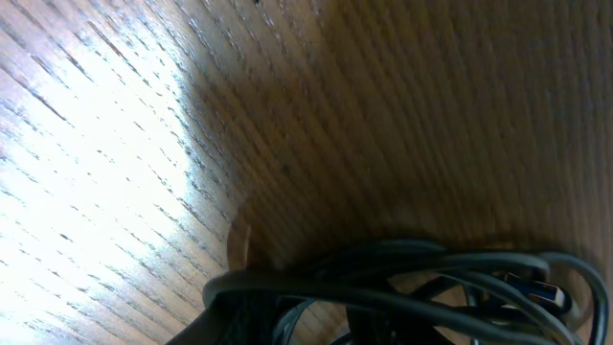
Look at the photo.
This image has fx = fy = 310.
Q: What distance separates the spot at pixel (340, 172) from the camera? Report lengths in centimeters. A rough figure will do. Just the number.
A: 8
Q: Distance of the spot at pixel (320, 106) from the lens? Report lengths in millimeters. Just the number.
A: 71
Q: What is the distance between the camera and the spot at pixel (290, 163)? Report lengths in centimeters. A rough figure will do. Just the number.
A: 8
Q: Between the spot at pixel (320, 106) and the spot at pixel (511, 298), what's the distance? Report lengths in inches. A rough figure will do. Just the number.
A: 4
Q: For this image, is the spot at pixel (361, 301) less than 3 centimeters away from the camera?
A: no
